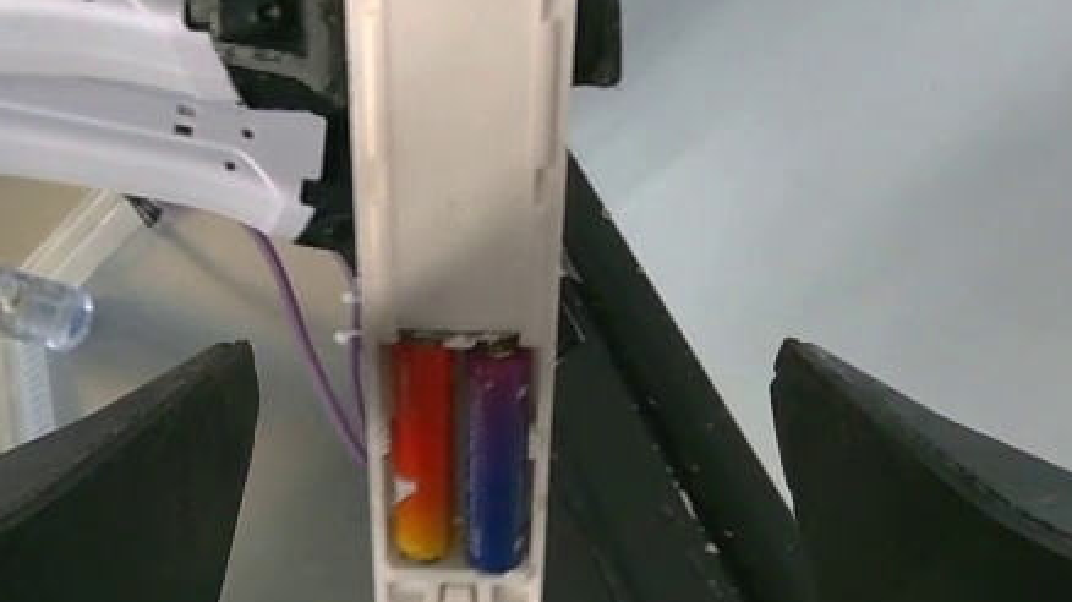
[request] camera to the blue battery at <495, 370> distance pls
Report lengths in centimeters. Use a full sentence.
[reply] From the lens, the blue battery at <495, 370> is about 14.4 cm away.
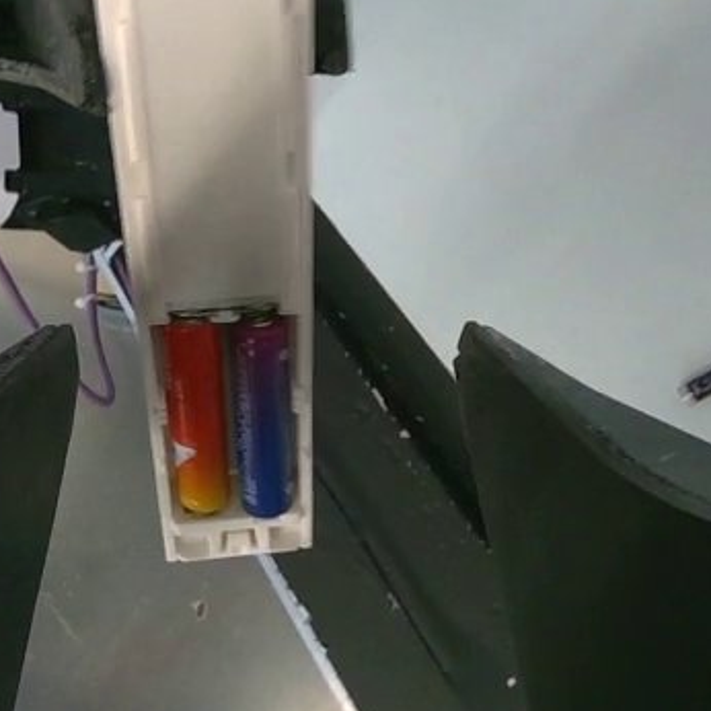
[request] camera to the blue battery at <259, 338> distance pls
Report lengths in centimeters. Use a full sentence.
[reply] From the lens, the blue battery at <259, 338> is about 13.7 cm away.
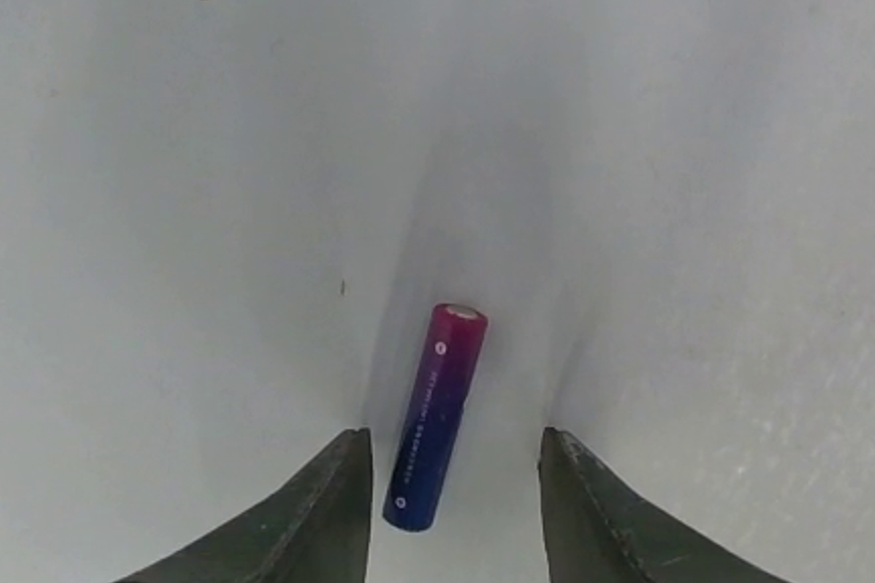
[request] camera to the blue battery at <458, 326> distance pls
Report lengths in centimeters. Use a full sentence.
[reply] From the lens, the blue battery at <458, 326> is about 14.2 cm away.
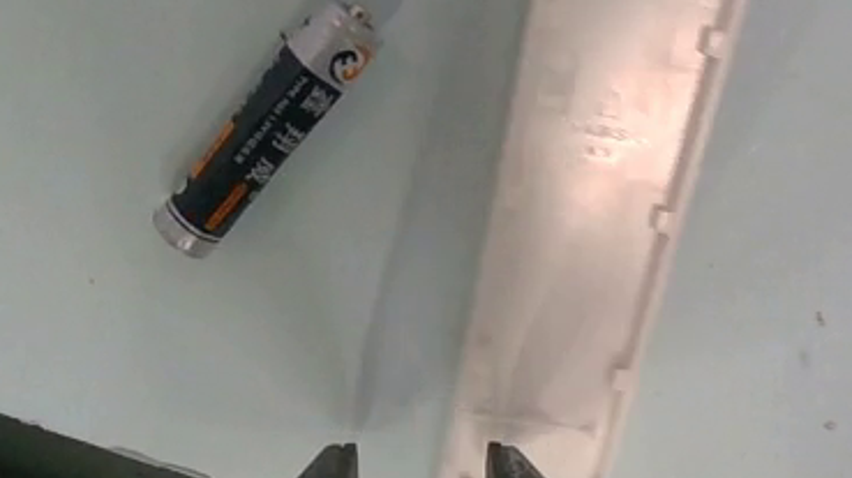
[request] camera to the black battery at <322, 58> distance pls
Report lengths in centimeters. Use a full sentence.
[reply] From the lens, the black battery at <322, 58> is about 12.7 cm away.
